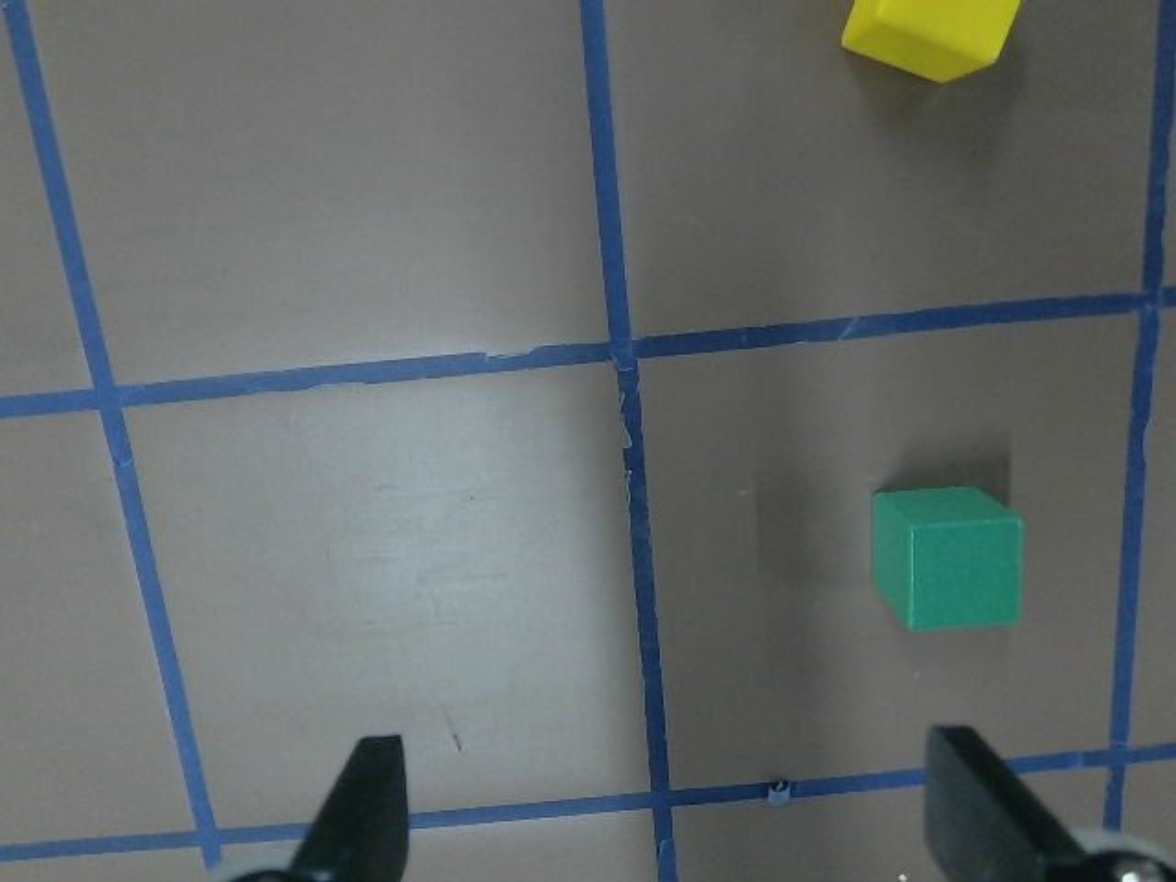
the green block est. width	2.5 in
